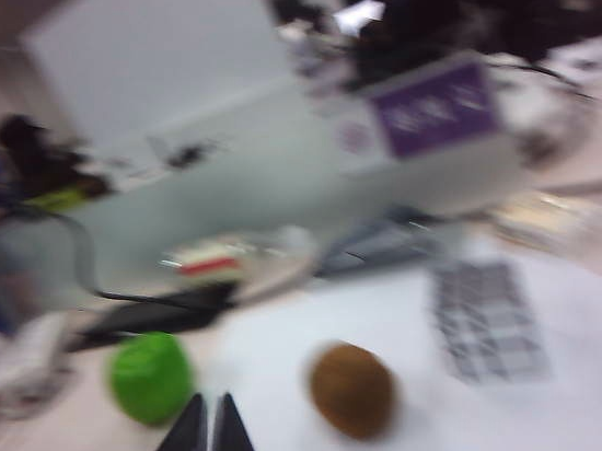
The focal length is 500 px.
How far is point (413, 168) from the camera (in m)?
0.578
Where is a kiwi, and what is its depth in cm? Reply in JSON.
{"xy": [352, 389], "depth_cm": 33.5}
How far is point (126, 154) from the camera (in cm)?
98.7
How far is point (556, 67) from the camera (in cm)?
96.7
